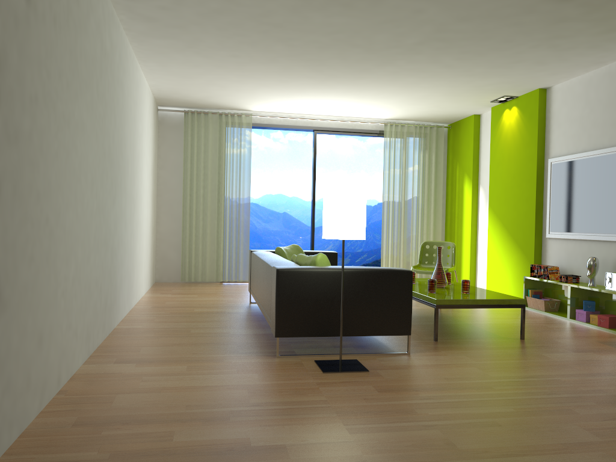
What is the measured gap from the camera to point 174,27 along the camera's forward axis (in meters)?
4.68

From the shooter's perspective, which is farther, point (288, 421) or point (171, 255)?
point (171, 255)

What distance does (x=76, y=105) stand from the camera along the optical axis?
3.15 meters

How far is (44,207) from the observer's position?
2.59 metres

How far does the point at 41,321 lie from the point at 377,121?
22.6 feet

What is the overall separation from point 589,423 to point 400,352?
1476 mm

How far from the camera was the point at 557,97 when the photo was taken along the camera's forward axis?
6.23 metres

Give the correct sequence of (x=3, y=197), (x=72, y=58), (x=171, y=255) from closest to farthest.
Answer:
(x=3, y=197) → (x=72, y=58) → (x=171, y=255)

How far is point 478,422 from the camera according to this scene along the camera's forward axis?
2.58 m

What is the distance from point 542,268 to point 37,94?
5.42 m

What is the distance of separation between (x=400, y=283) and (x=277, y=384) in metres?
1.25

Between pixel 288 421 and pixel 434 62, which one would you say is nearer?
pixel 288 421

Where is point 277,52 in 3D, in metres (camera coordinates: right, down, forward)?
(-0.31, -1.77, 5.30)

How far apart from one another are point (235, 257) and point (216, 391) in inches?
207

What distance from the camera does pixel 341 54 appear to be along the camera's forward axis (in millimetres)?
5311

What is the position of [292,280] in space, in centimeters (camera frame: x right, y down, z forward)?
(-11, 35, 372)

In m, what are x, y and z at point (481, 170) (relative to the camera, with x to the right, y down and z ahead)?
(2.58, -0.90, 7.94)

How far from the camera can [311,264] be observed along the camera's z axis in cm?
408

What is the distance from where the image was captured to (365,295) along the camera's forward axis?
150 inches

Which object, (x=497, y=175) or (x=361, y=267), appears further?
(x=497, y=175)

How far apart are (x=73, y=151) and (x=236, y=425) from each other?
6.01 feet

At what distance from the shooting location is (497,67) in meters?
5.63

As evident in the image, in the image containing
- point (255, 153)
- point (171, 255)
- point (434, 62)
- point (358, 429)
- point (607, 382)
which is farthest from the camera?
point (255, 153)
